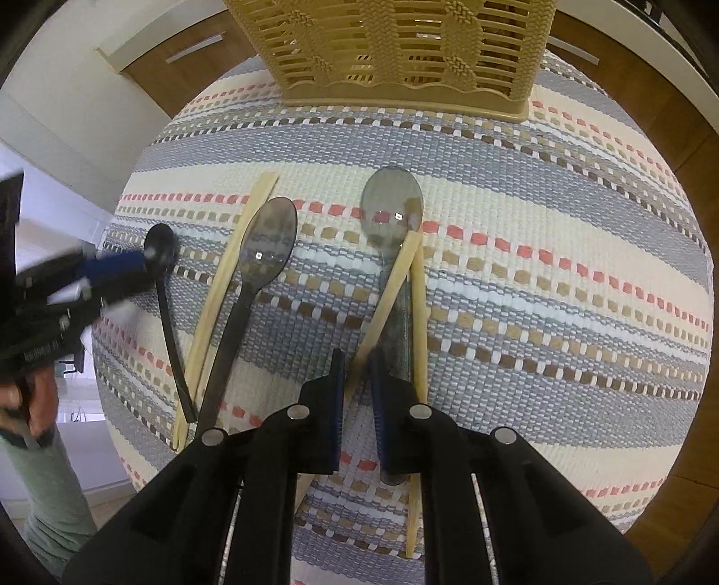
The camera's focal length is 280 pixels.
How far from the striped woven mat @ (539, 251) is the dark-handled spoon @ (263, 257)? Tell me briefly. Looks like 0.15 m.
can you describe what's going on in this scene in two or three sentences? a black gripper is reaching over a striped woven cloth with dark spoons and pale wooden sticks that look like chopsticks lying on it. a tan basket sits at the far edge of the cloth. on the left, there's another black gripper with a person's hand by it.
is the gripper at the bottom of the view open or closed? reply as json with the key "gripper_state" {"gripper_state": "open"}
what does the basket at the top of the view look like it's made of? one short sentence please it looks like it's made of molded plastic.
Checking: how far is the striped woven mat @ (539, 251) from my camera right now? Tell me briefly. Roughly 0.12 m from the viewpoint.
